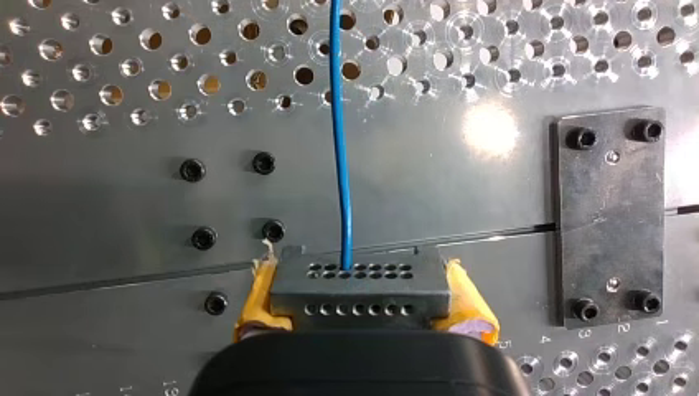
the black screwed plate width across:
51 mm
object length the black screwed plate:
99 mm
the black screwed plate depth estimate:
228 mm
